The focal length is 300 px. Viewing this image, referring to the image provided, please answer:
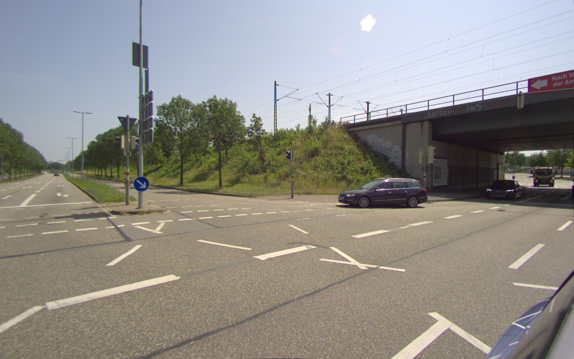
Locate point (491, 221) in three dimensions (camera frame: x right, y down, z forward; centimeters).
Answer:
(716, 149, 1019)

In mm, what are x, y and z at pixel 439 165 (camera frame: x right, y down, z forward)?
(14488, -933, 27481)

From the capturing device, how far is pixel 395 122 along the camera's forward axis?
28.8 meters

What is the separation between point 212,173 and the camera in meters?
43.4

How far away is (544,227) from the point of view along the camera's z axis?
8.96 meters

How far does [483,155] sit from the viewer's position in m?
37.4

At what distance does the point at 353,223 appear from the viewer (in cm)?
929

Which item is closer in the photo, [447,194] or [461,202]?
[461,202]

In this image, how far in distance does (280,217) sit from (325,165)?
1736 cm

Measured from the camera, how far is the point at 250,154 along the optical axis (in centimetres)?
4277

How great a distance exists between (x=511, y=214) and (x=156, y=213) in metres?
14.3

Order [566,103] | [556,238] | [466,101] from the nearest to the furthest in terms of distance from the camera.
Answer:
1. [556,238]
2. [566,103]
3. [466,101]

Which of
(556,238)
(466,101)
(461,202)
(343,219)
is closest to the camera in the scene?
(556,238)

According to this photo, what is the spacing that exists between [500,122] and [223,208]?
2309 cm

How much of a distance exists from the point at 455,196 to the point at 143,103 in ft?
67.1

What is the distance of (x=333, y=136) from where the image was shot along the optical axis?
3203 centimetres

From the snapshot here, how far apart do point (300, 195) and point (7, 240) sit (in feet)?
54.6

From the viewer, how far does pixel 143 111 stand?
12.4 m

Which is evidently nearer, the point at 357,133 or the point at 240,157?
the point at 357,133

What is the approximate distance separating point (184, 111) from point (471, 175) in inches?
1316

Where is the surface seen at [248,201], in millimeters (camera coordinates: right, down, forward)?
(-1951, 1409, 16862)

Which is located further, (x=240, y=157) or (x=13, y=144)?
(x=13, y=144)

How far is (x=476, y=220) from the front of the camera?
33.6 ft
